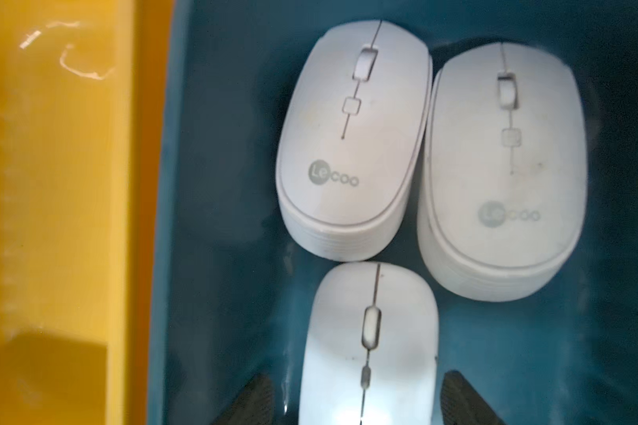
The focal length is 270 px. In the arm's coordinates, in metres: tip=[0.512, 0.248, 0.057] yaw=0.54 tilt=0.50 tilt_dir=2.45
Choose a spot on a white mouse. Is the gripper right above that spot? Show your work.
White mouse: pixel (370, 364)
Where the gripper would land: (363, 370)
Error right in the image ≈ 0.002 m
Error up in the image ≈ 0.002 m
Image right, in the arm's axes = (cos(yaw), sin(yaw)) = (cos(0.54), sin(0.54)) = (0.858, 0.514)
Image up, in the arm's axes = (-sin(yaw), cos(yaw)) = (-0.514, 0.858)
Move = error right × image right + error up × image up = 0.002 × (0.858, 0.514) + 0.002 × (-0.514, 0.858) = (0.001, 0.003) m
Goal = tip + move = (0.512, 0.248) + (0.001, 0.003) = (0.513, 0.251) m
Distance to move = √(0.001² + 0.003²) = 0.003 m
Lined up (within 0.02 m)? 0.003 < 0.02, so yes
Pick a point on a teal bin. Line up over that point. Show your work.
Teal bin: pixel (601, 364)
Where the gripper would land: (363, 370)
Error right in the image ≈ 0.095 m
Error up in the image ≈ 0.003 m
Image right, in the arm's axes = (cos(yaw), sin(yaw)) = (cos(0.54), sin(0.54)) = (0.858, 0.514)
Image up, in the arm's axes = (-sin(yaw), cos(yaw)) = (-0.514, 0.858)
Move = error right × image right + error up × image up = 0.095 × (0.858, 0.514) + 0.003 × (-0.514, 0.858) = (0.080, 0.051) m
Goal = tip + move = (0.512, 0.248) + (0.080, 0.051) = (0.592, 0.299) m
Distance to move = √(0.080² + 0.051²) = 0.095 m
Lined up to begin with (within 0.02 m)? 0.095 ≥ 0.02, so no
